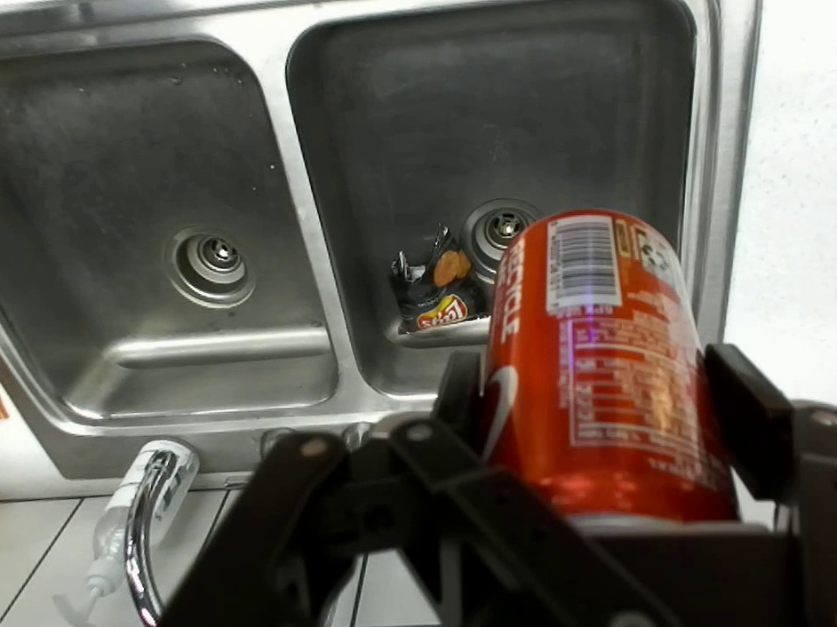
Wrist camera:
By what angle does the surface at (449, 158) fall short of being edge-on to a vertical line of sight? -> about 87 deg
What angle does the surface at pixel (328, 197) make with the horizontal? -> about 84 deg
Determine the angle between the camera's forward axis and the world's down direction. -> about 34 deg
